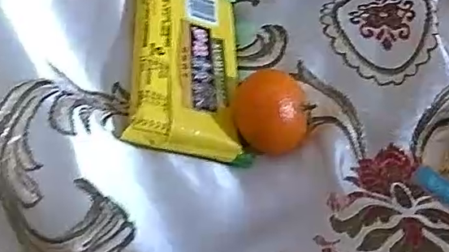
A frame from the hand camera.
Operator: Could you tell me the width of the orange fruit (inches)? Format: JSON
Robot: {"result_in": 1.2}
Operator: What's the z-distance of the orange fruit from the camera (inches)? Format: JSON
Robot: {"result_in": 10.1}
